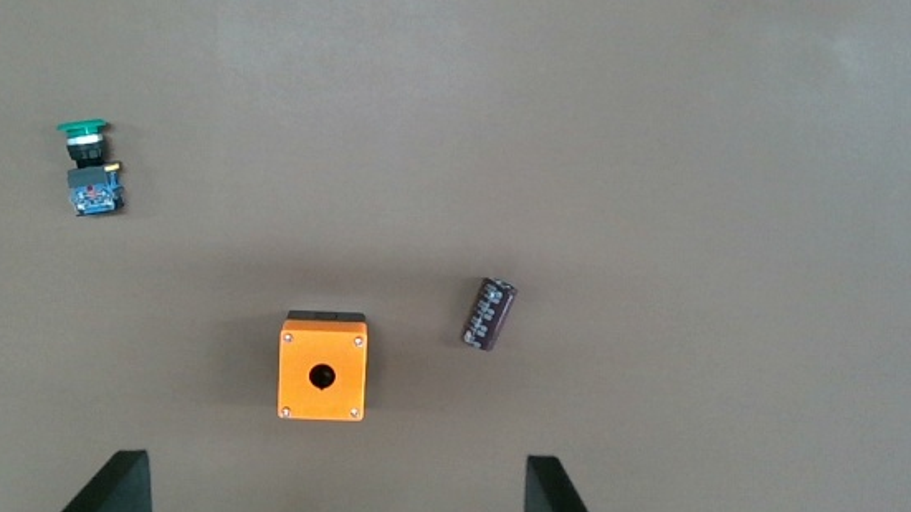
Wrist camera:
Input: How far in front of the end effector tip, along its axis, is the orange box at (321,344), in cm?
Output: Approx. 36.6 cm.
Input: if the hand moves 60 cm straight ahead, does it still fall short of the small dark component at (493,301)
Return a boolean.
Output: False
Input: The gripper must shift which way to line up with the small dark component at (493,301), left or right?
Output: I'd say right.
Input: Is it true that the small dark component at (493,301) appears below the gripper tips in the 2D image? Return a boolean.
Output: False.
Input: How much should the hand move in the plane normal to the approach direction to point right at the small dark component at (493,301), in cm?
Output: Move 11.1 cm right and 4.4 cm down.
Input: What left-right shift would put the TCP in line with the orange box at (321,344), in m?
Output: Probably 0.040 m left.
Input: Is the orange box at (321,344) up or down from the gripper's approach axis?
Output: It's down in the gripper's frame.
